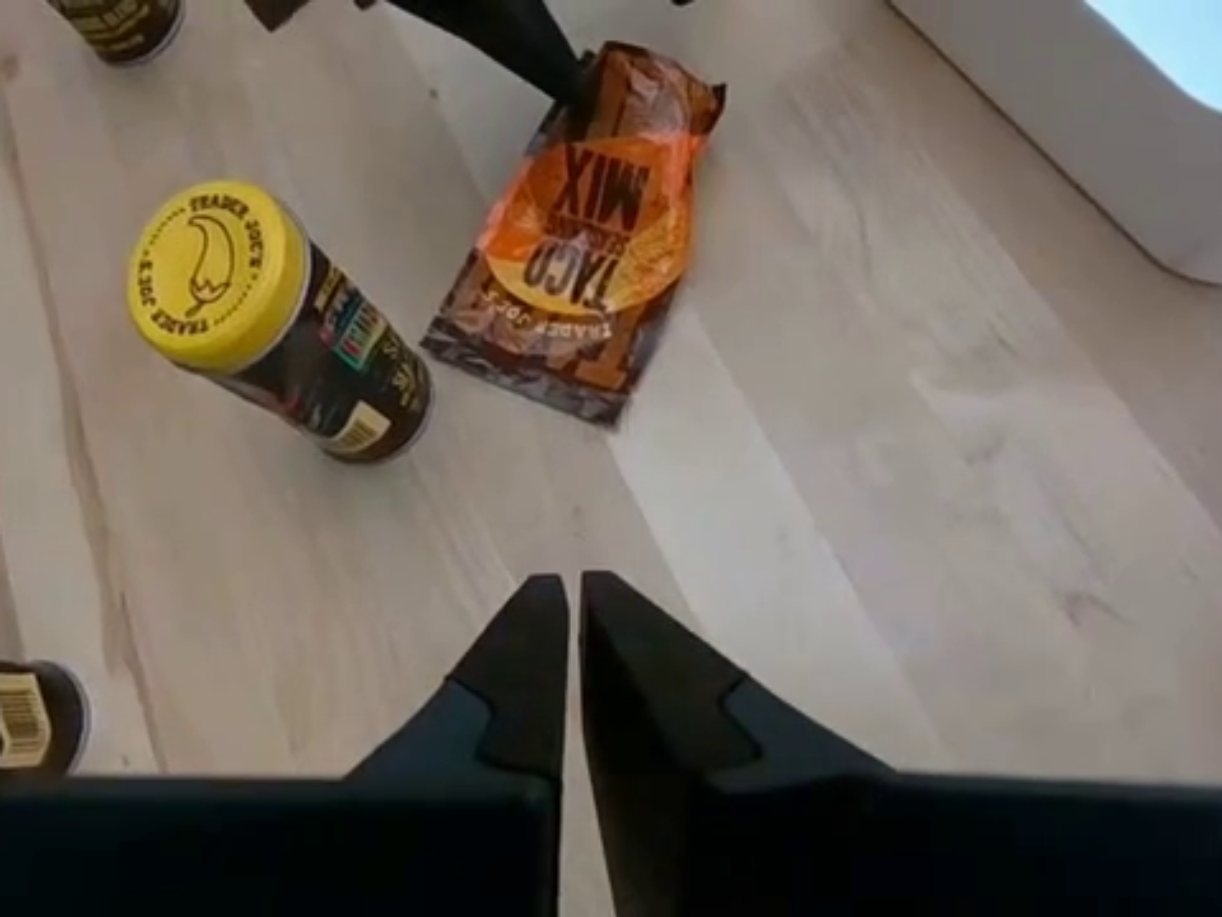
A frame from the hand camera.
Q: The yellow-lidded jar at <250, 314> should sit in the middle of the final image. Adding canvas is not allowed, only trimming: which side, right or left?
a. left
b. right
A: b. right
Q: A vertical line sweeps across the photo from right to left. Which does it reach last, the yellow-lidded jar or the packet at <546, 327>?
a. the yellow-lidded jar
b. the packet
A: a. the yellow-lidded jar
Q: If the camera may only move in a straight line, which of the yellow-lidded jar or the packet at <546, 327> is the longer trip to bump?
a. the packet
b. the yellow-lidded jar
A: a. the packet
